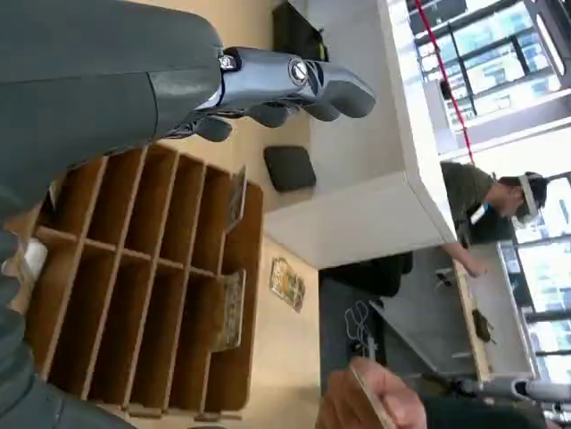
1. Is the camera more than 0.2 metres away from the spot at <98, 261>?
yes
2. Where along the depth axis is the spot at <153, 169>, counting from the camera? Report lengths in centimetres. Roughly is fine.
I'd estimate 33 centimetres.
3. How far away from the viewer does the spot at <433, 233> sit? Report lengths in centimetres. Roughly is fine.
54 centimetres or so.
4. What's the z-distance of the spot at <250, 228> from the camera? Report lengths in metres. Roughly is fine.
The camera is 0.34 metres from the spot at <250, 228>.
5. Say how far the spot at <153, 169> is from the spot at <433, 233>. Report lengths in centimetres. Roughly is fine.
I get 39 centimetres.
